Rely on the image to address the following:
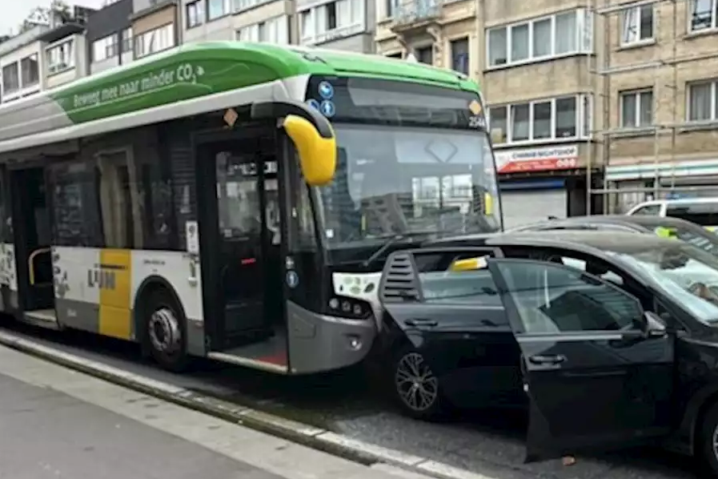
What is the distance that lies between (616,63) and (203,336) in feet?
77.6

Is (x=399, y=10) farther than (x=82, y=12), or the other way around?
(x=82, y=12)

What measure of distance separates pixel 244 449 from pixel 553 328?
2415 millimetres

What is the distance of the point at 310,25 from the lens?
3860 centimetres

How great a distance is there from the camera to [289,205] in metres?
6.62

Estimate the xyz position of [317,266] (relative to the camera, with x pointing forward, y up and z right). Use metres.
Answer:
(6.53, -0.22, -0.34)

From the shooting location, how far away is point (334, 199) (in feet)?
21.8

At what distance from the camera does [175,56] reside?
791cm

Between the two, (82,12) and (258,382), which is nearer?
(258,382)

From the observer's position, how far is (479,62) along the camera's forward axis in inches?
1243

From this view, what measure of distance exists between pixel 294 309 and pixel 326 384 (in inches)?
61.6

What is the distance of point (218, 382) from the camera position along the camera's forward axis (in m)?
8.24

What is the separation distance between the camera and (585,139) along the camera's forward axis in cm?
2842

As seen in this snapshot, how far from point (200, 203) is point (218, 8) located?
3958 centimetres

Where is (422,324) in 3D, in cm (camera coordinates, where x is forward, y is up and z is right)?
(640, -68, 50)

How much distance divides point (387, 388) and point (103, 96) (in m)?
4.66

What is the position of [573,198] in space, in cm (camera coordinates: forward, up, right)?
(2933, 148, 776)

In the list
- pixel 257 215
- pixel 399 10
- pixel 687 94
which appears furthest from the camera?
pixel 399 10

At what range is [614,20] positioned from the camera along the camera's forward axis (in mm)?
28049

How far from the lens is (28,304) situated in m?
11.4

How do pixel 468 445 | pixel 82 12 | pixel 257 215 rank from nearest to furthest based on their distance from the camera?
pixel 468 445
pixel 257 215
pixel 82 12

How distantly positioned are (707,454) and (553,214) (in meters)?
25.2

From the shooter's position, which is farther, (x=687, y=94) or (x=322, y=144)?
(x=687, y=94)
